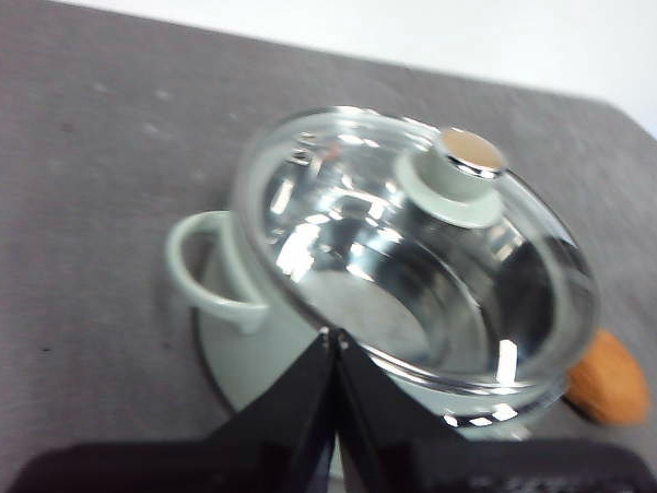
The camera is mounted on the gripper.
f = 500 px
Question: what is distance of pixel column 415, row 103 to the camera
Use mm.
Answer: approx. 745 mm

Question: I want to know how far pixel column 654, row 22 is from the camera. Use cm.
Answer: approx. 94.2 cm

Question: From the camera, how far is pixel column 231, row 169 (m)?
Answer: approx. 0.506 m

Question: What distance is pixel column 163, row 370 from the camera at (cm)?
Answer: approx. 33.9 cm

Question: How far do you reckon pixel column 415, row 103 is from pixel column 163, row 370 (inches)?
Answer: approx. 22.1 in

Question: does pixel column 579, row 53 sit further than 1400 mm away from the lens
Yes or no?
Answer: no

